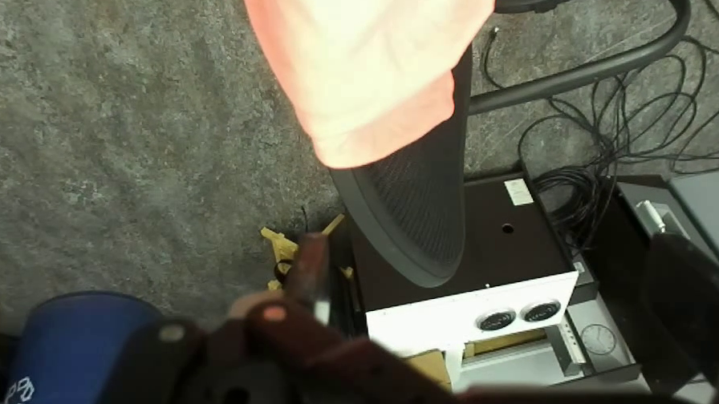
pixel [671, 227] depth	6.8 feet
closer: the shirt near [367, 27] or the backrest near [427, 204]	the shirt
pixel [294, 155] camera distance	6.1 feet
